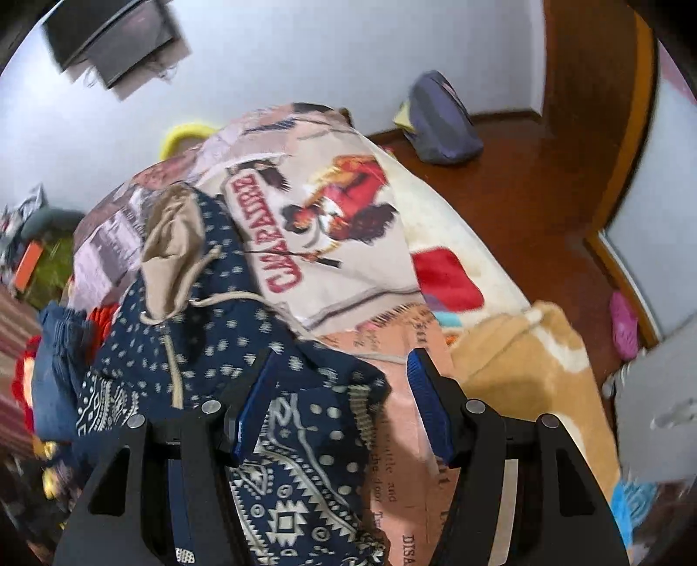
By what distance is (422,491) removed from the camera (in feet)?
0.492

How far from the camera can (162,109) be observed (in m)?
0.826

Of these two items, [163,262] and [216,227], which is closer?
[163,262]

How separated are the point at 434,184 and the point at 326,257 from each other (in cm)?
95.9

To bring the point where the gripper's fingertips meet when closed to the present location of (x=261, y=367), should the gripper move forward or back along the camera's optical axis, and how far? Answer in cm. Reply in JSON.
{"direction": "back", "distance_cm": 3.5}

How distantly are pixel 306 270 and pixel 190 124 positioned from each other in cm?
120.8

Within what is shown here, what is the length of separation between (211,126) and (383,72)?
86.2 cm

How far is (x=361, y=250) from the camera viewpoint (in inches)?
12.73

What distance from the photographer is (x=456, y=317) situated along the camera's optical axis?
24.6 centimetres

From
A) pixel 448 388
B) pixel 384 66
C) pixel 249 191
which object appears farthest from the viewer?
pixel 384 66

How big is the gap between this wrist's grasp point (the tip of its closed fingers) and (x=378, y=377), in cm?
8.3

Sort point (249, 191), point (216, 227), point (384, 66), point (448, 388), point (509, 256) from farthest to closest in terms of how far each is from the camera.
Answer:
1. point (384, 66)
2. point (509, 256)
3. point (249, 191)
4. point (216, 227)
5. point (448, 388)

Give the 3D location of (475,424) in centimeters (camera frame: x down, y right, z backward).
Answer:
(4.0, 4.0, -6.4)

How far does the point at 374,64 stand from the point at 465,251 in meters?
1.185

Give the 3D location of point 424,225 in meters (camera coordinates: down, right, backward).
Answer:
(-0.082, 0.109, -0.329)

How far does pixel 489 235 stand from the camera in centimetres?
87.4

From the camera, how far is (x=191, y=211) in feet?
1.123

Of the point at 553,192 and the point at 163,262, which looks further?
the point at 553,192

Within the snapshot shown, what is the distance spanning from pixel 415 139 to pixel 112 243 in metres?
1.268

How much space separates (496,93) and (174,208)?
1.763 meters

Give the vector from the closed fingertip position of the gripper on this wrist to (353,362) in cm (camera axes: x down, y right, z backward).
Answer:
(2.1, 1.0, -7.4)

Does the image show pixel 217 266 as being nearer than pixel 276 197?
Yes

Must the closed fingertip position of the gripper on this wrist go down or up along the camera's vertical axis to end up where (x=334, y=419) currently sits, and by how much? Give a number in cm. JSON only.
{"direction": "down", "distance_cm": 5.7}

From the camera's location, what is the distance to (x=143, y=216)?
45.3 cm

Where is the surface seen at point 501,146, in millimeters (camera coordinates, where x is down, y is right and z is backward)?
(-776, 878, -1119)

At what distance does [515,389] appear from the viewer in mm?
165

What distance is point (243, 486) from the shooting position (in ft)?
0.534
